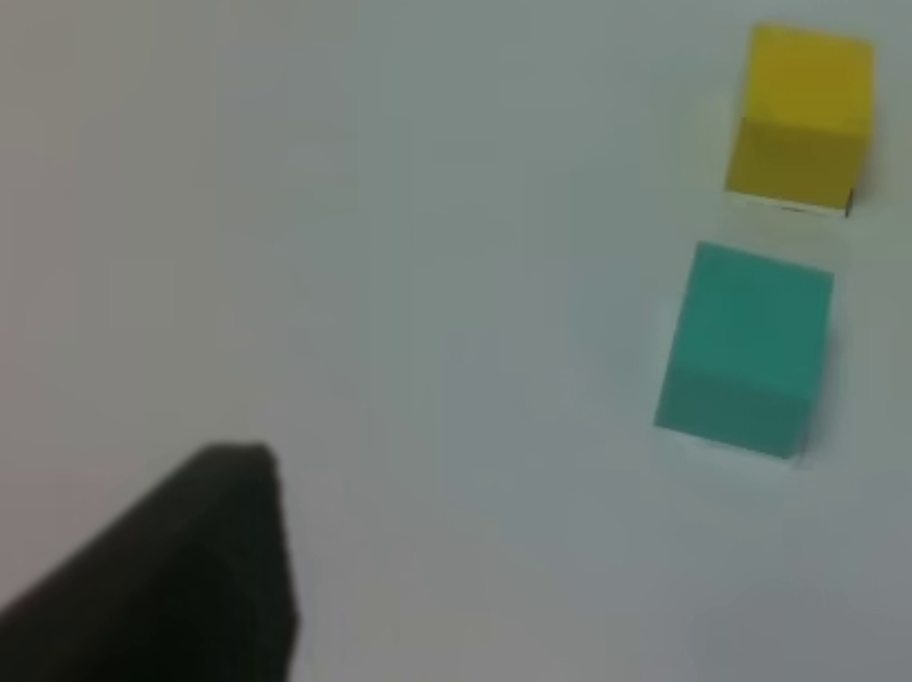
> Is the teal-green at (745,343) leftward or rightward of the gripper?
right
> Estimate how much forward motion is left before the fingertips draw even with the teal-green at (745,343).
213 millimetres
